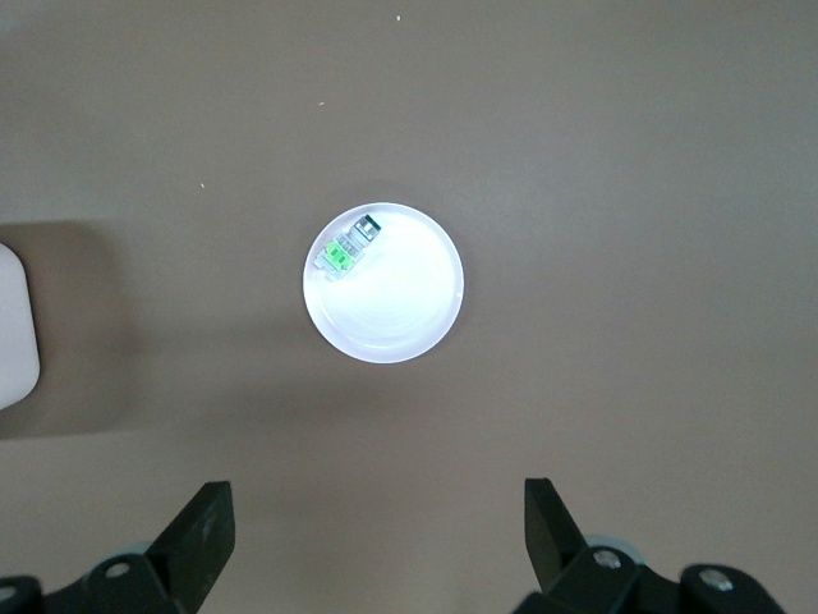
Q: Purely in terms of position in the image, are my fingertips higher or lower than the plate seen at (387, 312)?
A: Lower.
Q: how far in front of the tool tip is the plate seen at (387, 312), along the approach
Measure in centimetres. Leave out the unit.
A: 42.6
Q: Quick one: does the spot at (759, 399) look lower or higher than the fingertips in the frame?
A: Higher.
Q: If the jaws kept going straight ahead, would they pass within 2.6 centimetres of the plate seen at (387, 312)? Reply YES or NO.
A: YES.
